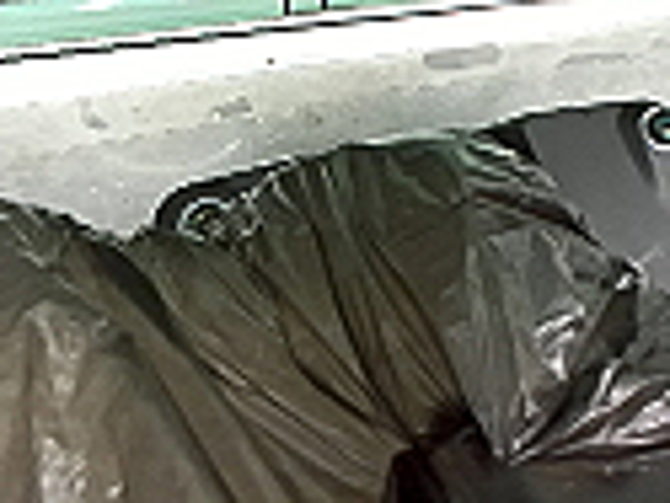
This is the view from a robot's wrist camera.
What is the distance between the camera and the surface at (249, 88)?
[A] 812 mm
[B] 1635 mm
[A]
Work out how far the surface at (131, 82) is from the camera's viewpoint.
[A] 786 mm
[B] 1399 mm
[A]
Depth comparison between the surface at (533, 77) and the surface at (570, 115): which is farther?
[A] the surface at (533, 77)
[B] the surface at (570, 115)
[A]
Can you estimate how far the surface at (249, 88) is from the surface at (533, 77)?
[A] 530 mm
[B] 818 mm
[A]
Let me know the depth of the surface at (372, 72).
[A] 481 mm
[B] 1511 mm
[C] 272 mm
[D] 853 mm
[D]
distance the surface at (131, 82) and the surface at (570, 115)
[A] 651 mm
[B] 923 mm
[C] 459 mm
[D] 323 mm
[A]
